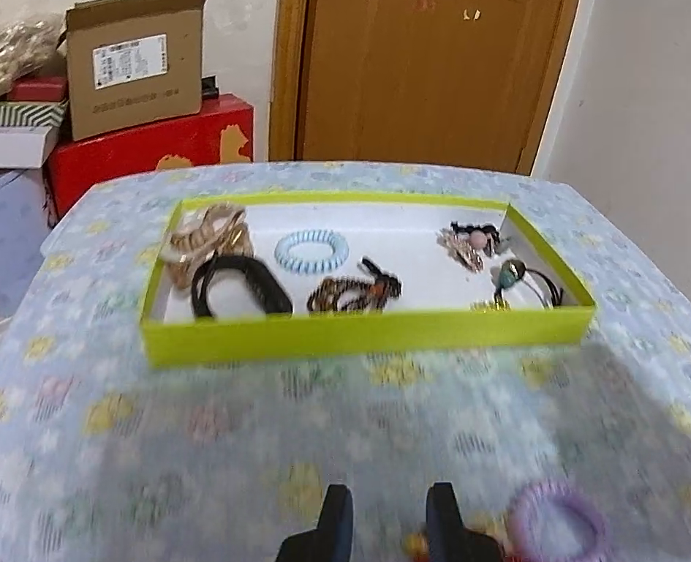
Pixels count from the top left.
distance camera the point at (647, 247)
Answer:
116.5 cm
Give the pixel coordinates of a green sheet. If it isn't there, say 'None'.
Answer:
None
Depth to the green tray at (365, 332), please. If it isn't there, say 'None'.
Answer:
24.0 cm
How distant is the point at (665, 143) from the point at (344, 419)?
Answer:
133.1 cm
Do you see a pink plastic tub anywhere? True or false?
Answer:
False
